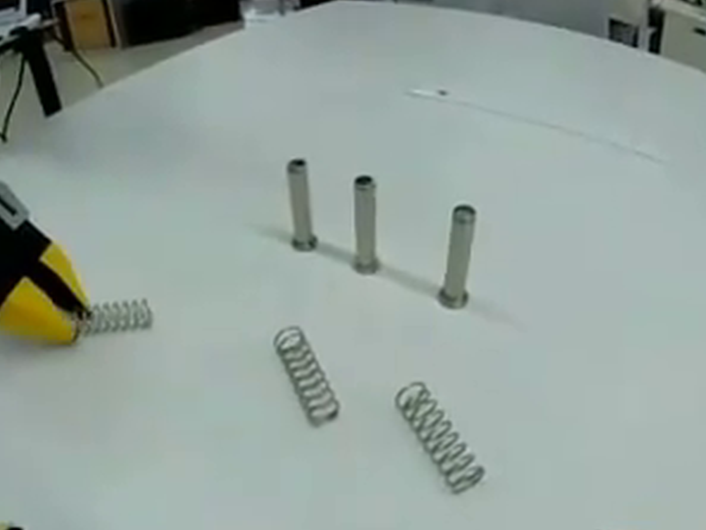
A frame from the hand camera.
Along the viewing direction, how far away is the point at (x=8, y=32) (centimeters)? I'd say 47.4 cm.
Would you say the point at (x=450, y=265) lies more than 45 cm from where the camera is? no
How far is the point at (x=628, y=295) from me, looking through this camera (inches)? 11.1 in.
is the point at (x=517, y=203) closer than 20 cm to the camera no
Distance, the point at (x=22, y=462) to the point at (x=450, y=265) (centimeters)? They're about 24.1 cm apart.
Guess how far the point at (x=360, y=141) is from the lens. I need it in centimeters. It's roughly 44.7 cm from the lens.
